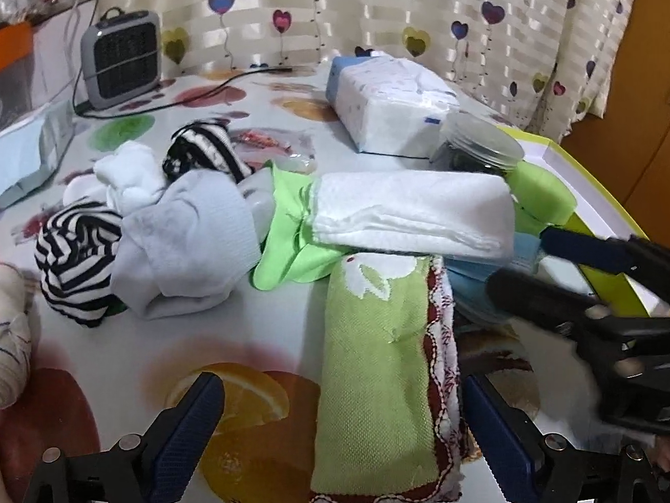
the green cloth near (373, 433) breadth: 1.5 inches
the green cloth near (373, 433)/the white towel near (447, 213) closer to camera: The green cloth
depth to the white cloth near (186, 250): 4.7 inches
